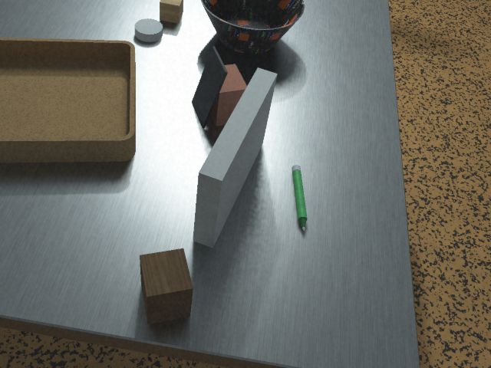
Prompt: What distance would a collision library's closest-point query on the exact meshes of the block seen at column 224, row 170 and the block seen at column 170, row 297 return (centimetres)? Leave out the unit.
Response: 5.2

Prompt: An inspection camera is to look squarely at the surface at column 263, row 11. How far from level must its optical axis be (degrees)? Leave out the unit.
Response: 27

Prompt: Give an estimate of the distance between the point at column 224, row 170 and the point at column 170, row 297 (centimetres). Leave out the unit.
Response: 14.1

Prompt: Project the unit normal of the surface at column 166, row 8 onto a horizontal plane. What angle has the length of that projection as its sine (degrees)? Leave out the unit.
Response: 89

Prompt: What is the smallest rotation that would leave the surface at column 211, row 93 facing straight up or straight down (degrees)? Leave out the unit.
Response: 76

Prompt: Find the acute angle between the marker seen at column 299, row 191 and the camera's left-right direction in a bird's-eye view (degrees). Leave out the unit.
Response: 88

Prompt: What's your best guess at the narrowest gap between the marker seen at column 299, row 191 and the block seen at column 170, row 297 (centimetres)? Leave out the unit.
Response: 16.4

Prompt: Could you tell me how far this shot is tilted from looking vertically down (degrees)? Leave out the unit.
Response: 41

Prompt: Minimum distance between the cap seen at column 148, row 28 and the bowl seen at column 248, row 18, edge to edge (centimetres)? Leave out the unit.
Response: 7.8

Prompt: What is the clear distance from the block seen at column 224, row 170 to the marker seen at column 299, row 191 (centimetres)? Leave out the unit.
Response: 5.2

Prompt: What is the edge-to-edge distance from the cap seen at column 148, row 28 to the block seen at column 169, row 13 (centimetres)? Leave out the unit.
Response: 2.3

